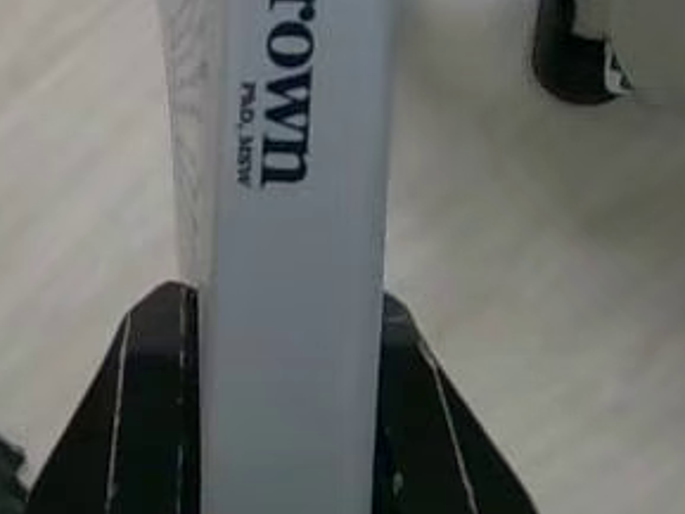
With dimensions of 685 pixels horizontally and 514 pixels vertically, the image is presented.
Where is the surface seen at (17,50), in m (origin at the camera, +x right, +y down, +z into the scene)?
(-0.220, -0.139, 0.621)

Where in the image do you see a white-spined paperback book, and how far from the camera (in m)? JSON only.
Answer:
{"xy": [302, 46], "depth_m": 0.064}

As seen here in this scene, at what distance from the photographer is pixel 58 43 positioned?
0.616 metres

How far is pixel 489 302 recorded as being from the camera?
25.85 inches

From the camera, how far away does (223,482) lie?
6.9 cm

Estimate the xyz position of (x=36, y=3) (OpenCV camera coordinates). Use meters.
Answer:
(-0.203, -0.168, 0.607)

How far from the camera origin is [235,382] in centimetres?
6.8

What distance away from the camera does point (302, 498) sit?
0.230 feet

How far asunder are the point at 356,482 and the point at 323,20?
3.2 centimetres

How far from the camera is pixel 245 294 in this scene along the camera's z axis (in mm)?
67

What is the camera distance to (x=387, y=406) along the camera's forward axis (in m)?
0.082

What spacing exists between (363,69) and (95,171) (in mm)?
609

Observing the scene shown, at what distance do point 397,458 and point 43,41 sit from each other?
1.962ft

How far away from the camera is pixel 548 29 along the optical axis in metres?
0.578
